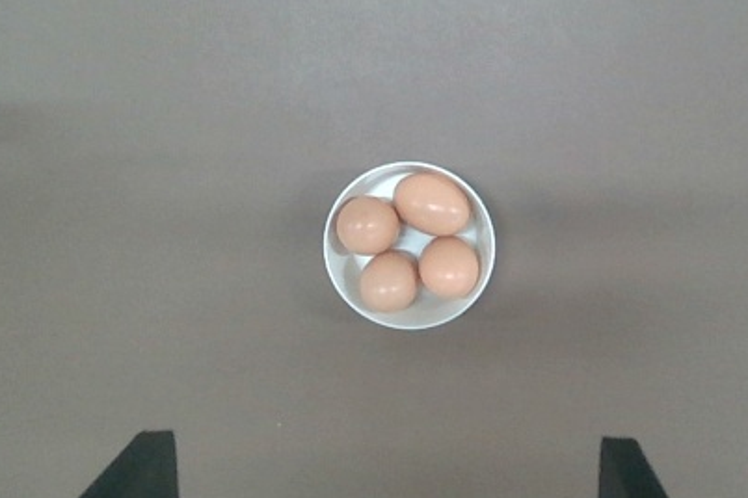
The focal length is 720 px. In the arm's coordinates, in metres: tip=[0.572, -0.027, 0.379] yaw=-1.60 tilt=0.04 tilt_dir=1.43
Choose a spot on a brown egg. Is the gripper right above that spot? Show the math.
Brown egg: at (447, 259)
Spot straight below the gripper: (439, 223)
Gap right in the image ~ 0.005 m
Gap up in the image ~ -0.025 m
Image right, in the arm's axes = (cos(yaw), sin(yaw)) = (cos(-1.60), sin(-1.60)) = (-0.029, -1.000)
Image up, in the arm's axes = (-sin(yaw), cos(yaw)) = (1.000, -0.029)
Move = gap right * image right + gap up * image up = 0.005 * (-0.029, -1.000) + (-0.025) * (1.000, -0.029) = (-0.025, -0.004) m
Target = tip + move = (0.572, -0.027) + (-0.025, -0.004) = (0.547, -0.031) m
Distance to move = sqrt((-0.025)**2 + (-0.004)**2) = 0.025 m
Lined up (within 0.02 m)? 0.025 >= 0.02, so no
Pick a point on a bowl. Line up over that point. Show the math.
Bowl: at (430, 311)
Spot straight below the gripper: (439, 223)
Gap right in the image ~ -0.007 m
Gap up in the image ~ -0.064 m
Image right, in the arm's axes = (cos(yaw), sin(yaw)) = (cos(-1.60), sin(-1.60)) = (-0.029, -1.000)
Image up, in the arm's axes = (-sin(yaw), cos(yaw)) = (1.000, -0.029)
Move = gap right * image right + gap up * image up = -0.007 * (-0.029, -1.000) + (-0.064) * (1.000, -0.029) = (-0.064, 0.009) m
Target = tip + move = (0.572, -0.027) + (-0.064, 0.009) = (0.508, -0.018) m
Distance to move = sqrt((-0.064)**2 + 0.009**2) = 0.065 m
Lined up before moving (within 0.02 m)? 0.065 >= 0.02, so no
